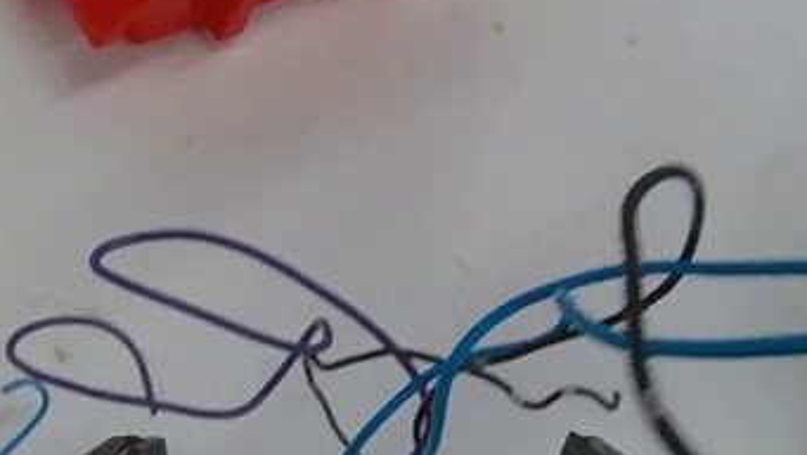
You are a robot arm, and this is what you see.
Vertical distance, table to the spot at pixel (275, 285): 0.000 meters
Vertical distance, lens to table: 0.277 meters
